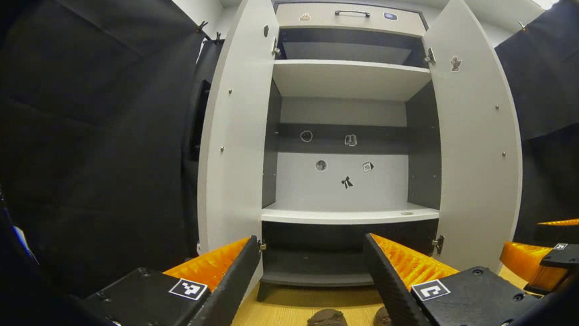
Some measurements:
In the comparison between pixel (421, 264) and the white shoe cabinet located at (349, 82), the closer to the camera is pixel (421, 264).
